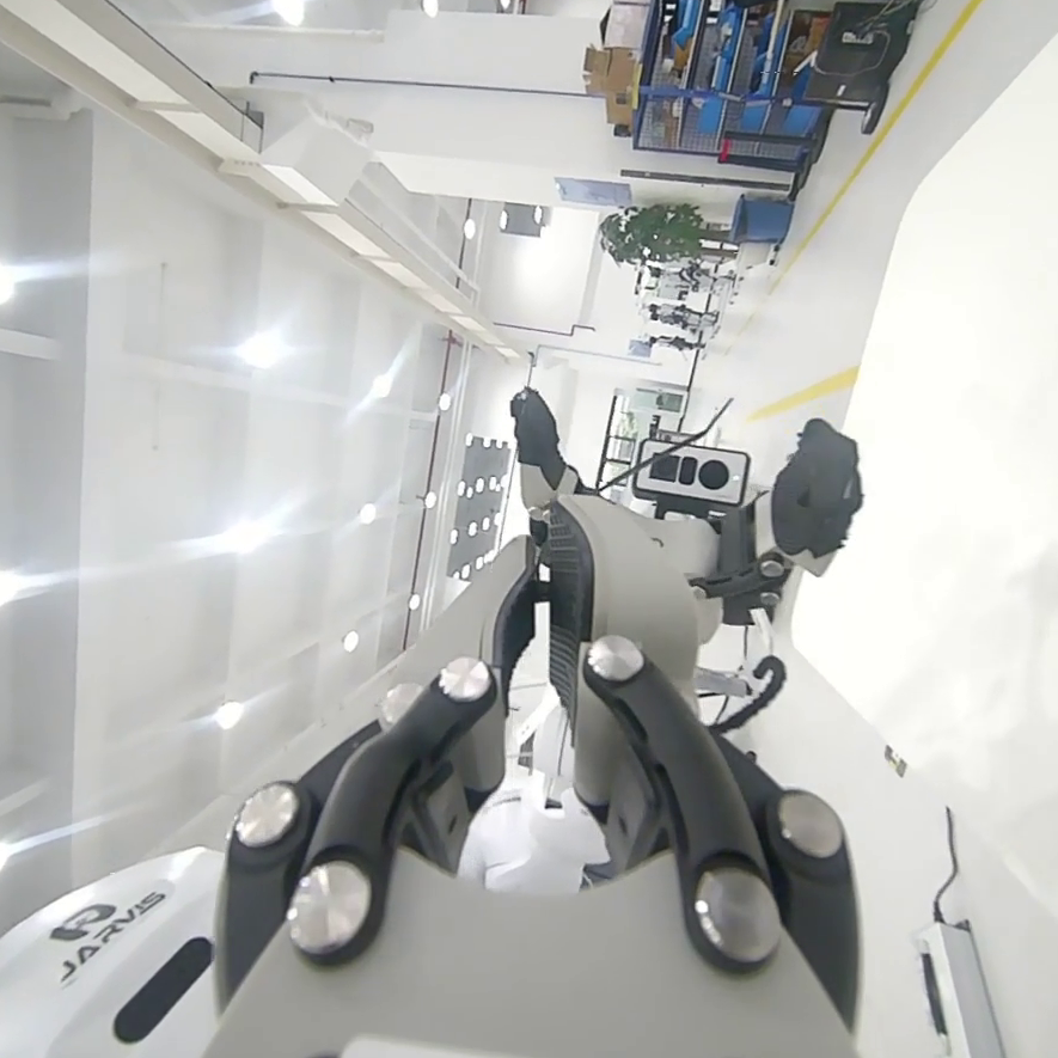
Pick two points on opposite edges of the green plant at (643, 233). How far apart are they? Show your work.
Physical size ≈ 102.3 cm
Opposite edges: (601, 238), (705, 228)
Apparent size = √((705 − 601)² + (238 − 228)²) = 104 px
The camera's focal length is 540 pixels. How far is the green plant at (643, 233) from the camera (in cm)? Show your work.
Depth = focal length × physical size / apparent size = 540 × 102.3 / 104 = 531.2 cm
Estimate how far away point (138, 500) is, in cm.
409.9
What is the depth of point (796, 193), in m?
4.395
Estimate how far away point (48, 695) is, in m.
3.862
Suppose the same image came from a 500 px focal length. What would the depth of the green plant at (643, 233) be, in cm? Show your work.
Depth = focal length × physical size / apparent size = 500 × 102.3 / 104 = 491.8 cm
